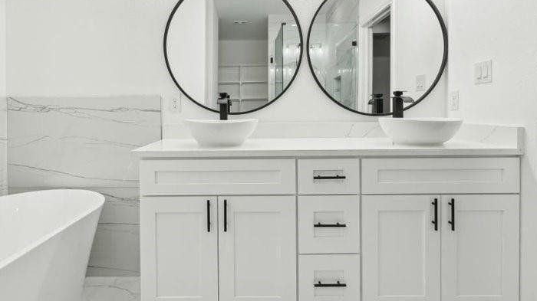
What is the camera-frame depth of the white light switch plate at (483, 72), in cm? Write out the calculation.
Opposite edges: (483, 60), (483, 84)
Actual span across the line of sight: about 12.3 cm
Span in the image = 84 - 60 = 24 px
Focal length: about 420 px
Depth = focal length * actual span / span in the image = 420 * 12.3 / 24 = 215.2 cm
